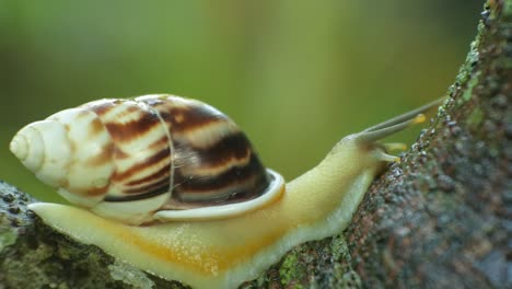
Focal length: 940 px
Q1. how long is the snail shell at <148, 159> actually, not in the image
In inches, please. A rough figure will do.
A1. 2 inches or so.

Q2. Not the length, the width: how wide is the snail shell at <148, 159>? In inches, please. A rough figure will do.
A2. Around 1 inch across.

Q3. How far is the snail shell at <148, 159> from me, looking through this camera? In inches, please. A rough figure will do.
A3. I'd say 7 inches.

